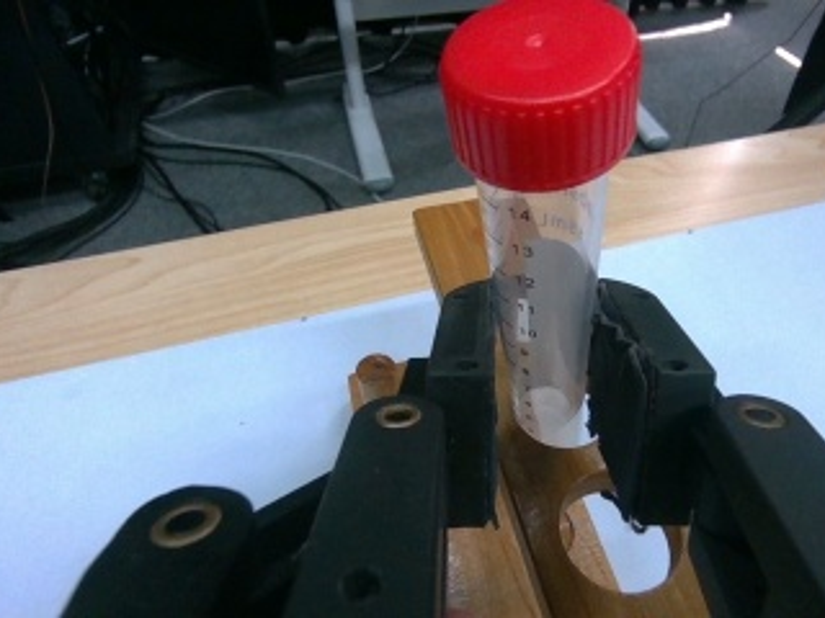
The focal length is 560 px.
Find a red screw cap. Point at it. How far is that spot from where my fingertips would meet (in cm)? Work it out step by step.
Where the fingertips would meet: pixel (540, 347), depth ≈ 11.4 cm
Red screw cap: pixel (540, 65), depth ≈ 5.9 cm
Ahead = object depth - fingertip depth = 5.9 - 11.4 = -5.5 cm
Right of the fingertips ≈ -0.5 cm
Down from the fingertips ≈ -3.3 cm
Distance = √(ahead² + right² + down²) = √((-5.5)² + (-0.5)² + (-3.3)²) = 6.4 cm
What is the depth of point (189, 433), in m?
0.208
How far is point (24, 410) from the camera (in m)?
0.212
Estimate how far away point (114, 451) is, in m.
0.202
